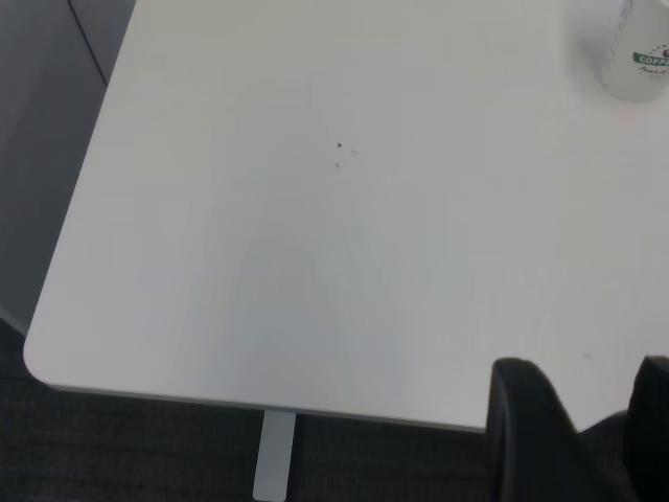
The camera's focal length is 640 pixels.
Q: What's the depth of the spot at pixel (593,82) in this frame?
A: approximately 23.4 inches
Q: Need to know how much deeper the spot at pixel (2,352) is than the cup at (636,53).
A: approximately 32.6 inches
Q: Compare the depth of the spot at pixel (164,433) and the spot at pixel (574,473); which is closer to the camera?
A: the spot at pixel (574,473)
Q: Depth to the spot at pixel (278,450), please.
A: approximately 49.0 inches
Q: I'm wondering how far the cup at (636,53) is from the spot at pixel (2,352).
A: approximately 52.1 inches
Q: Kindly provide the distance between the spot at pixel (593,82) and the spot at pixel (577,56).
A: approximately 1.2 inches
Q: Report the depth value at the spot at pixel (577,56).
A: approximately 23.8 inches
